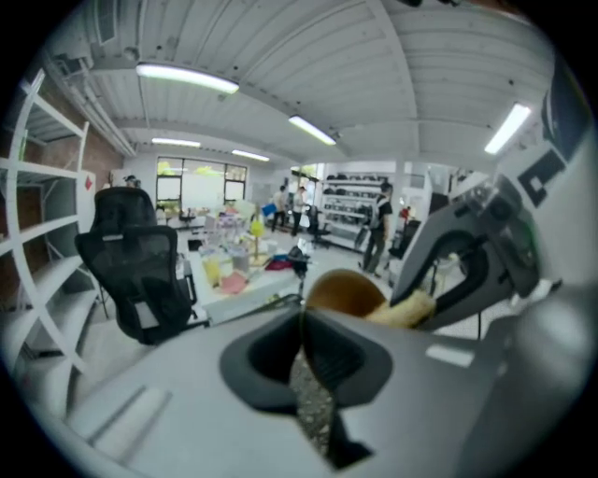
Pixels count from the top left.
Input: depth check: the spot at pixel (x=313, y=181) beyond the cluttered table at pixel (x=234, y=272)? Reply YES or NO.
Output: YES
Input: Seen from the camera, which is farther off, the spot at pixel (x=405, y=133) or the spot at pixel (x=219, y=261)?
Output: the spot at pixel (x=405, y=133)
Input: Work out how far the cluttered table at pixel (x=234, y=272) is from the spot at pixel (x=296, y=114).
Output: roughly 2.13 m
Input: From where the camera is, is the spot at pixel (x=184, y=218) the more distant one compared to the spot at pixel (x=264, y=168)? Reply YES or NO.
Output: NO
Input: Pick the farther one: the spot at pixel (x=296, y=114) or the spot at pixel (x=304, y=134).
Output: the spot at pixel (x=304, y=134)
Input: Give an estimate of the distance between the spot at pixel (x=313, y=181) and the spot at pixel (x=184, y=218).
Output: roughly 3.72 m
